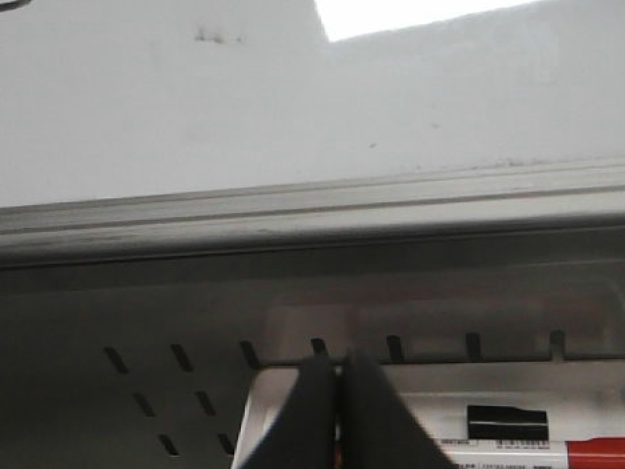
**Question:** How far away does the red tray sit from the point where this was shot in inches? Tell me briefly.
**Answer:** No red tray in view, so I can't say.

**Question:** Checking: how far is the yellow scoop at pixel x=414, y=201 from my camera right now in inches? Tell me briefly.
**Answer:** This photo doesn't show any yellow scoop.

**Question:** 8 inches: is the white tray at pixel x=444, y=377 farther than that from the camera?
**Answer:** Yes

